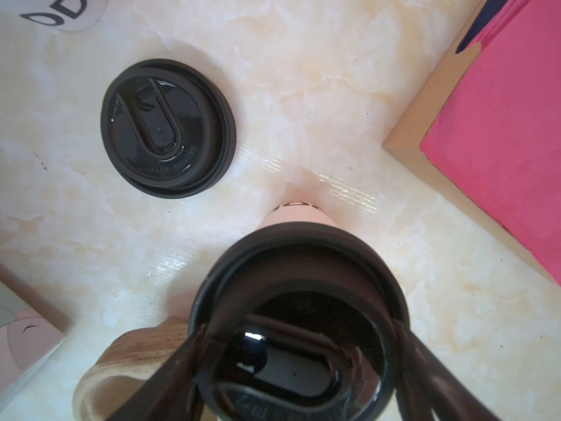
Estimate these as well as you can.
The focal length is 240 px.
The camera sees the surface at x=173, y=125 at a depth of 159 mm.
Going straight from the surface at x=262, y=250 to the surface at x=546, y=396 covers 355 mm.
Measured from the camera, the surface at x=175, y=83 is 153 mm away.
Of the surface at x=352, y=21 and the surface at x=262, y=250, the one sitting further away is the surface at x=352, y=21.
Seen from the camera, the surface at x=276, y=200 lies at a depth of 196 mm.
From where the picture was taken, the surface at x=74, y=348 is about 241 mm away.
The surface at x=546, y=396 has a depth from the camera of 228 mm.
